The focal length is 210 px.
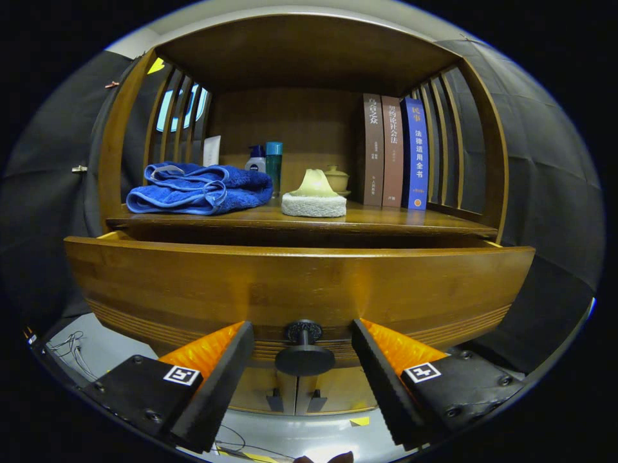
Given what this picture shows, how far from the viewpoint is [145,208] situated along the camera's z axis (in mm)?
217

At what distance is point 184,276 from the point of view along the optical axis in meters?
0.126

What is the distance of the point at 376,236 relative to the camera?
19.8 centimetres

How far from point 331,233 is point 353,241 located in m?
0.024

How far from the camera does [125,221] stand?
186mm

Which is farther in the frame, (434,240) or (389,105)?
(389,105)

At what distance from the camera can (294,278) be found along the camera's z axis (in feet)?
0.431

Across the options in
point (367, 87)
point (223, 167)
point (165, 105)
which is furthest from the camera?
point (367, 87)

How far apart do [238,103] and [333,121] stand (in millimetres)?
264

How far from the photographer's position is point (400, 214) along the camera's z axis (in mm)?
276

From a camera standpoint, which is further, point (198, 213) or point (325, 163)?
point (325, 163)

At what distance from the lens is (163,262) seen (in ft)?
0.404

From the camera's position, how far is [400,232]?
7.79 inches

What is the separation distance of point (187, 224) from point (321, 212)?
142mm

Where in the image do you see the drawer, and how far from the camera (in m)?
[298, 283], 0.133 m

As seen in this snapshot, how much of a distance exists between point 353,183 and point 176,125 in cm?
43.8

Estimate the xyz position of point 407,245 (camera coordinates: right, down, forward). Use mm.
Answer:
(102, 16, 203)

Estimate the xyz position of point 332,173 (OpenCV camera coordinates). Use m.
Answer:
(0.049, -0.139, 0.423)
